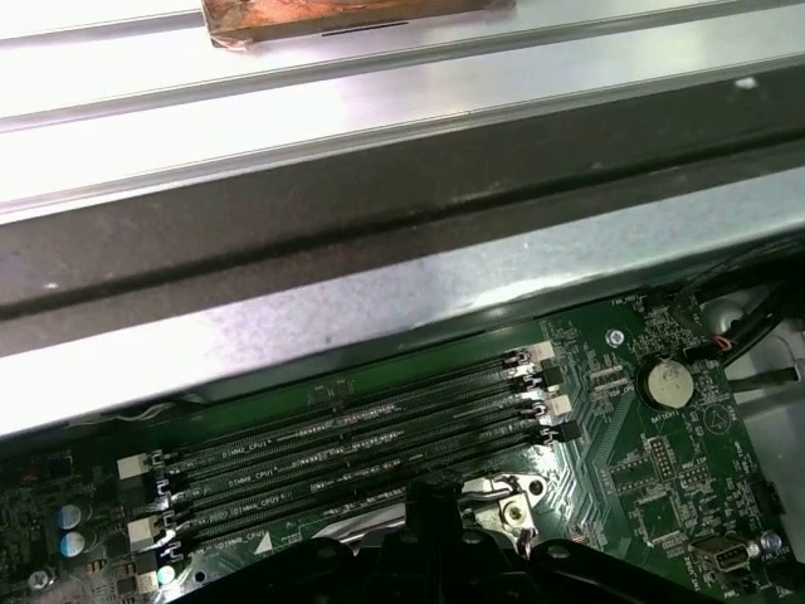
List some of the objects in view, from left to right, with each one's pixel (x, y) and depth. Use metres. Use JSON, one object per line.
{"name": "metal screw", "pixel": [38, 580], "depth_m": 0.169}
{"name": "green circuit board", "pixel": [165, 507], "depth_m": 0.168}
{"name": "black memory slot", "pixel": [250, 480], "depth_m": 0.182}
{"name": "black memory slot", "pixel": [302, 427], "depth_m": 0.188}
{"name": "black memory slot", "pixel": [354, 423], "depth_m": 0.190}
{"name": "metal screw", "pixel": [472, 537], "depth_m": 0.112}
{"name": "black memory slot", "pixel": [498, 438], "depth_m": 0.194}
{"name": "metal screw", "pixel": [513, 515], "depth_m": 0.186}
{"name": "metal screw", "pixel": [555, 551], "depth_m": 0.105}
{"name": "metal screw", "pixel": [614, 337], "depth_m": 0.210}
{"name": "black cable", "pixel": [769, 313], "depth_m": 0.229}
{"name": "metal screw", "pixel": [770, 541], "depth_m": 0.199}
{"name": "black cable", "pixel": [786, 375], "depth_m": 0.232}

